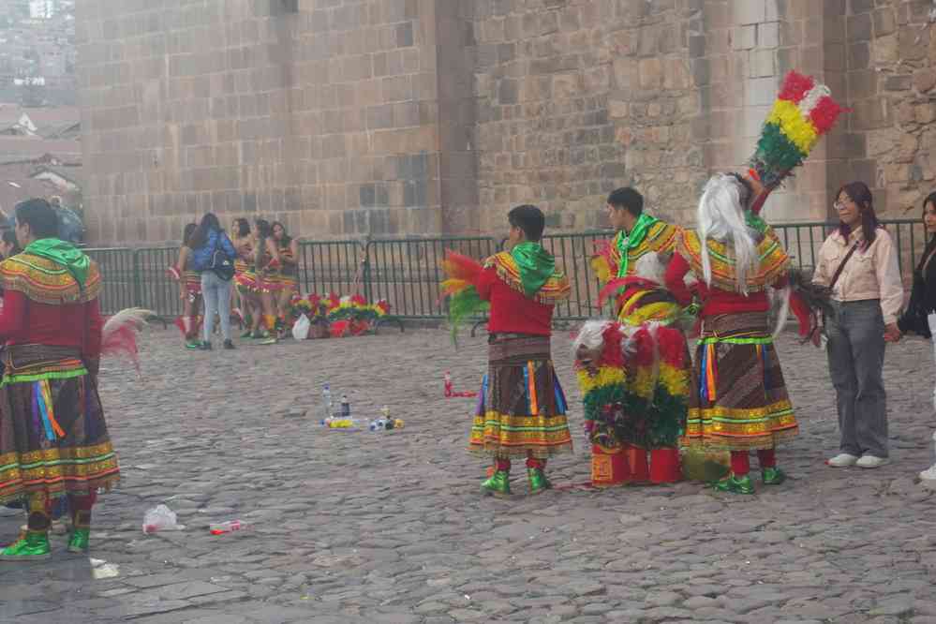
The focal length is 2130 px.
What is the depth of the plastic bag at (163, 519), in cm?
1065.0
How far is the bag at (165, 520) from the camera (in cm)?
1065.0
